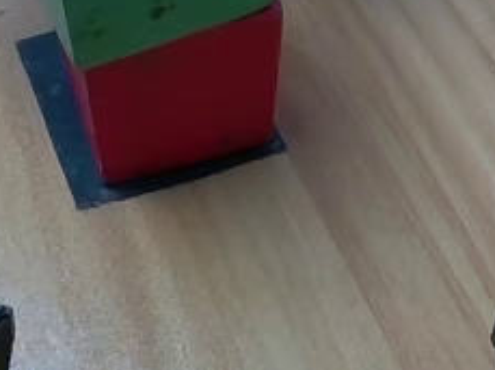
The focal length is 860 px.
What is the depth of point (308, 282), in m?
0.18
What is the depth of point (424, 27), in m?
0.21
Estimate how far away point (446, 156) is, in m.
0.19
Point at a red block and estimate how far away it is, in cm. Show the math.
Pixel: (186, 102)
Edge pixels: (86, 128), (277, 71)
Size in pixels = √((277 - 86)² + (128 - 71)²) = 199 px
Actual size ≈ 4.1 cm
Depth = focal length × actual size / size in pixels = 860 × 4.1 / 199 = 17.7 cm
